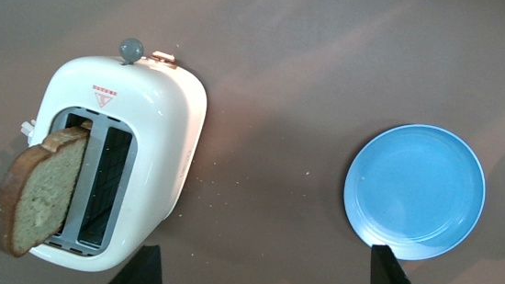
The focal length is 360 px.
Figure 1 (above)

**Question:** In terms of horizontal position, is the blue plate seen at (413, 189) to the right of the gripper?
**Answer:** yes

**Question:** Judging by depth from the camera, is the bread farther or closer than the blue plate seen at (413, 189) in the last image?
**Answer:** closer

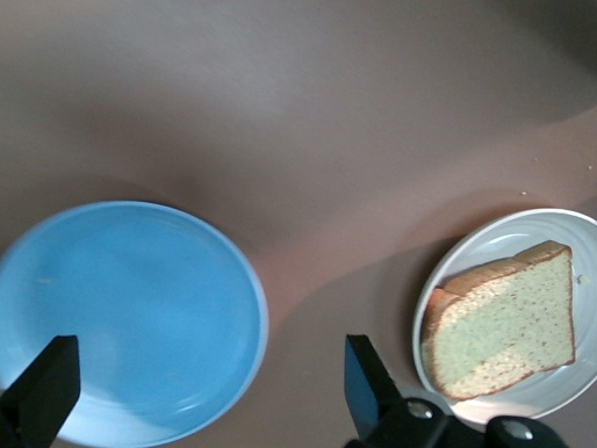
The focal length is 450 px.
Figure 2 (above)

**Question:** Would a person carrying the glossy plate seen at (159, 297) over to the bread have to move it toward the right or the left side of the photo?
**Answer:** right

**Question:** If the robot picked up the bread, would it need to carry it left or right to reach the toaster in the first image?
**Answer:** right

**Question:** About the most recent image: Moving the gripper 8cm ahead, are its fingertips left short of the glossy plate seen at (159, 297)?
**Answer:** yes

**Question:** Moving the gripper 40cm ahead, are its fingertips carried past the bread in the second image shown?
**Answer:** yes

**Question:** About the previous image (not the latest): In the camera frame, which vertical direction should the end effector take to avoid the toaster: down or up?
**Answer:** down

